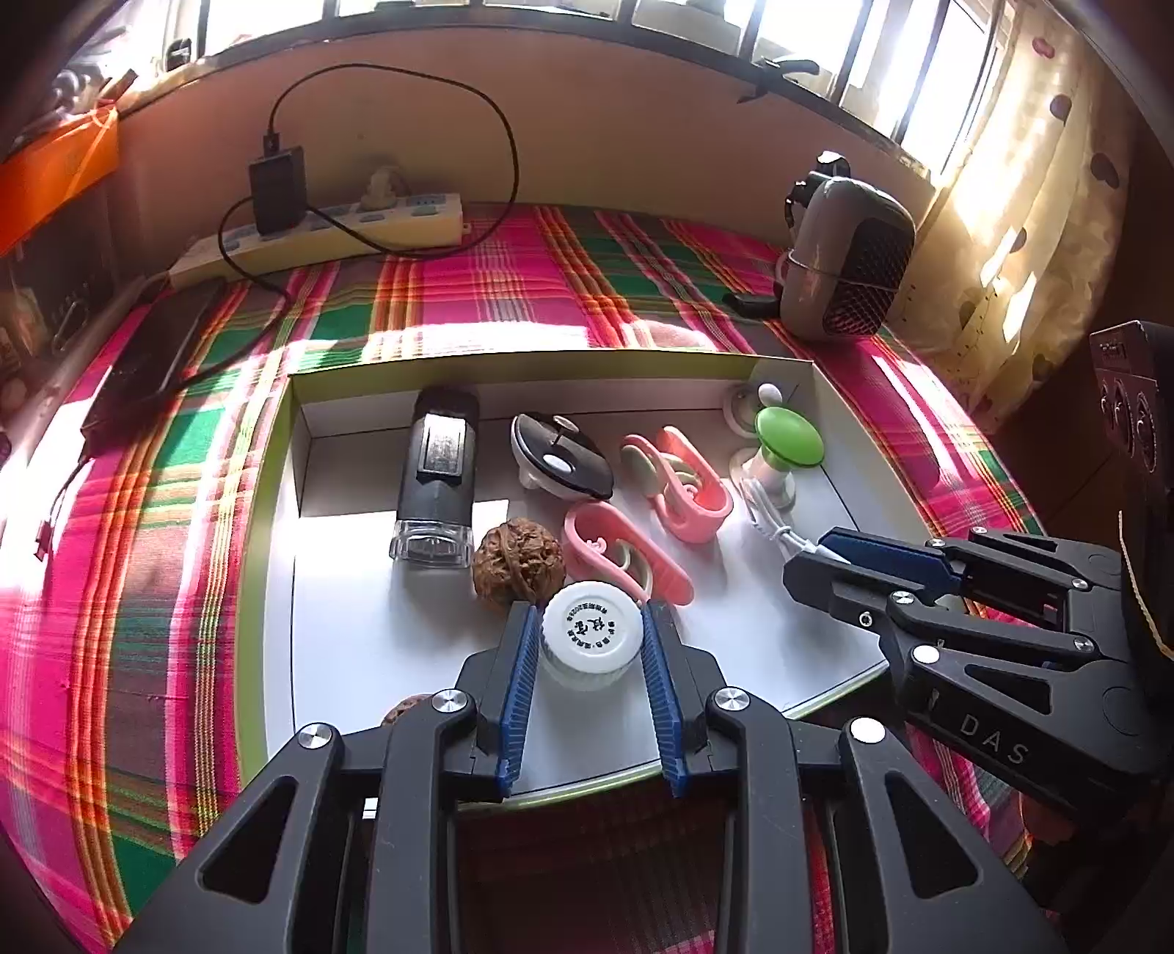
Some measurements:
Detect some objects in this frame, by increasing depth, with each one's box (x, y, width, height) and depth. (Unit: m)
shallow white box: [254, 352, 672, 450]; 0.124 m
pink plastic clip: [561, 501, 133, 104]; 0.147 m
pink plastic clip: [621, 426, 112, 118]; 0.157 m
black oval gadget: [511, 412, 103, 88]; 0.158 m
black power adapter: [249, 134, 58, 102]; 0.216 m
gray portable speaker: [776, 176, 140, 164]; 0.242 m
white power strip: [169, 194, 295, 95]; 0.275 m

